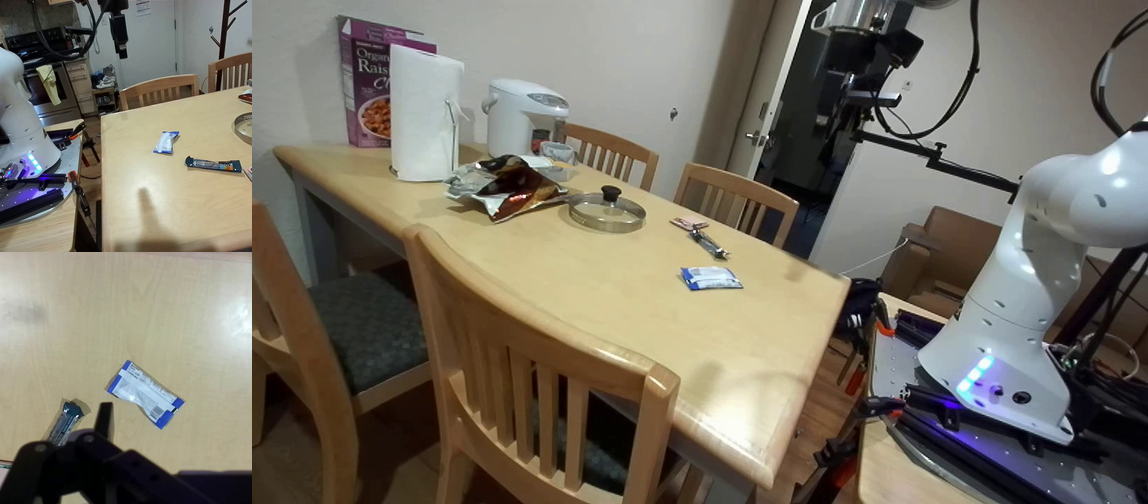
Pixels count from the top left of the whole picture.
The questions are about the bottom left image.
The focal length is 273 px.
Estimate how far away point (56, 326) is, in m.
0.491
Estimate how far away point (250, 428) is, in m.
0.561
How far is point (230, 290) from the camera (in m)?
0.474
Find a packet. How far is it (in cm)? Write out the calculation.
Pixel: (147, 393)
Edge pixels: (116, 374), (173, 417)
Apparent size = sqrt((173 - 116)^2 + (417 - 374)^2) = 71 px
Physical size: about 13.9 cm
Depth = focal length * physical size / apparent size = 273 * 13.9 / 71 = 53.4 cm
